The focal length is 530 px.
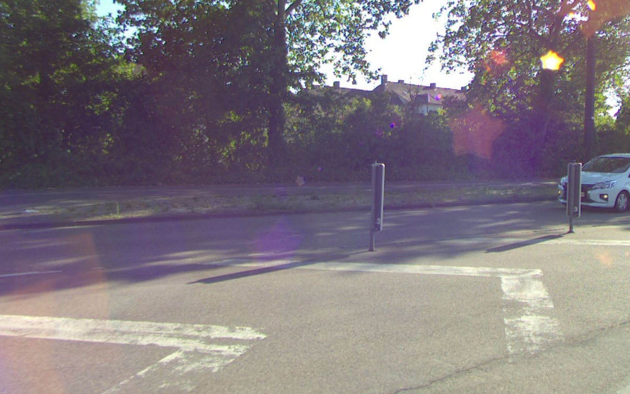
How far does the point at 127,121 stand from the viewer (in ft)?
63.4

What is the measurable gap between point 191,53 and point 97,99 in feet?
16.0

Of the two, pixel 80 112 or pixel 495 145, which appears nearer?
pixel 80 112

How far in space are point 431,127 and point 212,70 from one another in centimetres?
914

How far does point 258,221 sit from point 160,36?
11247 mm

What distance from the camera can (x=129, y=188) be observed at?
1613 cm

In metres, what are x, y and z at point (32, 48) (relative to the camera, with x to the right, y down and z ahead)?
(-10.29, -5.22, 19.52)

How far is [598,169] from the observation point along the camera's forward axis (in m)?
13.8

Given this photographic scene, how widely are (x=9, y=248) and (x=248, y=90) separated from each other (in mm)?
11084

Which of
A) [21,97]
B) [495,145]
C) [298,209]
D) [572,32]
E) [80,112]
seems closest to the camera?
[298,209]

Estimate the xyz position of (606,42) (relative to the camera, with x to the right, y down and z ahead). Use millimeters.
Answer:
(17001, -8627, 29651)

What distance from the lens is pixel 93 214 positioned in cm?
1135

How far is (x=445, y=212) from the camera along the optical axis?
1258cm

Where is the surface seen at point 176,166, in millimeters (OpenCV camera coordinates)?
(-4691, -1036, 18272)

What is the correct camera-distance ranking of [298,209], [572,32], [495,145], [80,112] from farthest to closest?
[572,32], [495,145], [80,112], [298,209]

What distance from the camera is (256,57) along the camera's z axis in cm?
1726

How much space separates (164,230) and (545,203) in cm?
1045

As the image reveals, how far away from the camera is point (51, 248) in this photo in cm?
827

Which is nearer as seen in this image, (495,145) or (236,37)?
(236,37)

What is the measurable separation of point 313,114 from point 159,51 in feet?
19.1

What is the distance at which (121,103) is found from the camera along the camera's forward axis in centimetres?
1846

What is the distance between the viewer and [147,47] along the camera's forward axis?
18.5 meters

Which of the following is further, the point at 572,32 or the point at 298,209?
the point at 572,32
